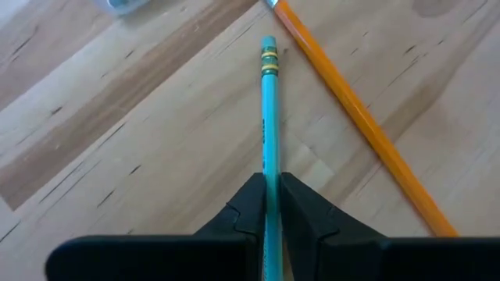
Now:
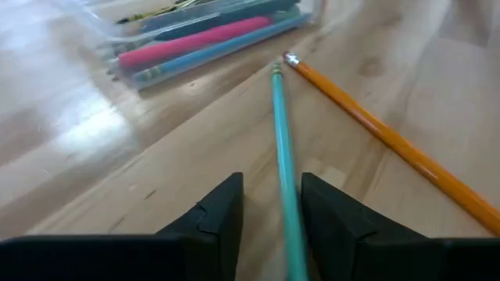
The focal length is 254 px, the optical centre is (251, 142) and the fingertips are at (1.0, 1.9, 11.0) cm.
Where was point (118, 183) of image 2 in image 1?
[104, 152]
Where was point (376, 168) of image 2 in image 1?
[364, 175]
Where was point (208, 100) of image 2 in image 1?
[198, 43]
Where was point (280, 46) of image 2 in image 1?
out of view
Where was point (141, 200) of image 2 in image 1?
[128, 174]
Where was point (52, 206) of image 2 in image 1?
[49, 169]
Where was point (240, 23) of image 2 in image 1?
out of view
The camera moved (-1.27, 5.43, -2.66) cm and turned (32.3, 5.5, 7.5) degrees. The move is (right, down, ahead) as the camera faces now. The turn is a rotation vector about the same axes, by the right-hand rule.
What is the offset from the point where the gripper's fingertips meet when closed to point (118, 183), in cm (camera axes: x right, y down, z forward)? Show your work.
In image 1: (104, 152)
Lens distortion: small
Without the rotation = (104, 152) rotated by (-32.3, -5.5, -7.5) degrees = (40, 355)
Parallax in y = 355 − 183 = 172 px
Pixels from centre = 355 − 142 = 213 px
Depth = (focal length × move down − pixels from centre × move ahead) / parallax = (254 × 5.43 − 213 × (-2.66)) / 172 = (1379.22 − (-566.58)) / 172 = 1945.8 / 172 = 11.3 cm
Right of the camera = (x − centre x) × depth / focal length = (118 − 251) × 11.3 / 254 = -5.9 cm
Down from the camera = (y − centre y) × depth / focal length = (183 − 142) × 11.3 / 254 = 1.8 cm
Offset = (right, down, depth) − fingertips = (-5.9, 1.8, 11.3) − (1.0, 1.9, 11.0) = (-6.9, -0.1, 0.3) cm
Would closing now pinch that exact spot? no
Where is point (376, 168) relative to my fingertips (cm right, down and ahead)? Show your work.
In image 1: (364, 175)
Lens distortion: small
Without the rotation = (364, 175) rotated by (-32.3, -5.5, -7.5) degrees = (375, 327)
Parallax in y = 327 − 168 = 159 px
Pixels from centre = 327 − 142 = 185 px
Depth = (focal length × move down − pixels from centre × move ahead) / parallax = (254 × 5.43 − 185 × (-2.66)) / 159 = (1379.22 − (-492.1)) / 159 = 1871.32 / 159 = 11.8 cm
Right of the camera = (x − centre x) × depth / focal length = (376 − 251) × 11.8 / 254 = 5.8 cm
Down from the camera = (y − centre y) × depth / focal length = (168 − 142) × 11.8 / 254 = 1.2 cm
Offset = (right, down, depth) − fingertips = (5.8, 1.2, 11.8) − (1.0, 1.9, 11.0) = (4.8, -0.7, 0.8) cm
Would closing now pinch that exact spot? maybe
